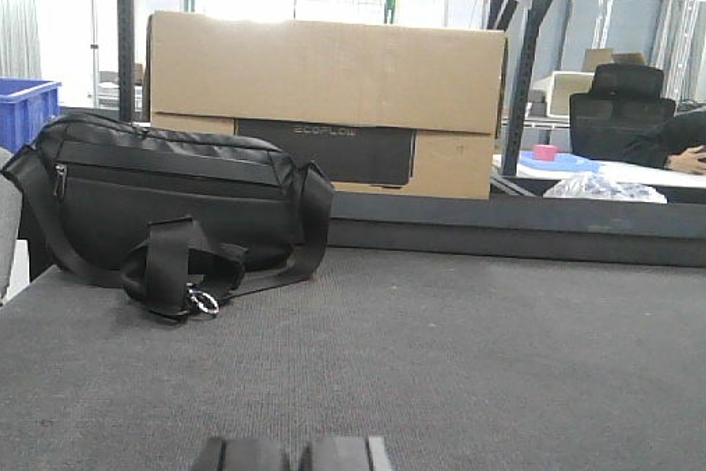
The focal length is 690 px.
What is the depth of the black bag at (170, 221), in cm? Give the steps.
Real span ≈ 32.4 cm
Endpoints: (25, 200), (325, 245)
Span in the image = √((325 - 25)² + (245 - 200)²) = 303 px
Distance = focal length × real span / span in the image = 690 × 32.4 / 303 = 73.8 cm
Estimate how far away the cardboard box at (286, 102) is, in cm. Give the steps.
Real span ≈ 44.7 cm
Endpoints: (149, 95), (496, 115)
Span in the image = √((496 - 149)² + (115 - 95)²) = 348 px
Distance = focal length × real span / span in the image = 690 × 44.7 / 348 = 88.6 cm
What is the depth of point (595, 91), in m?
2.818
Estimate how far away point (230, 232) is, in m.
0.757
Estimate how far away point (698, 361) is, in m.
0.600
